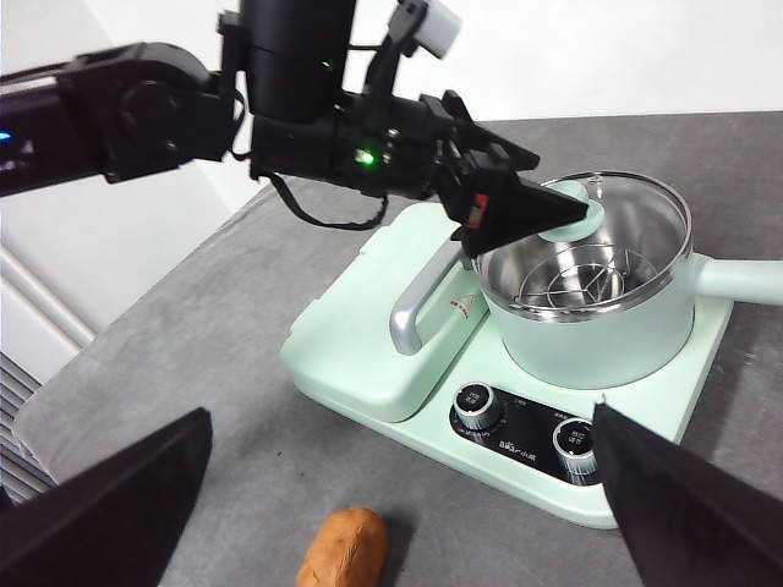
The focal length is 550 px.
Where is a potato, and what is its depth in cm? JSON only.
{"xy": [349, 547], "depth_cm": 40.8}
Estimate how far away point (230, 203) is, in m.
1.62
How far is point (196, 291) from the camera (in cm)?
87.3
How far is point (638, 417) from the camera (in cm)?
39.2
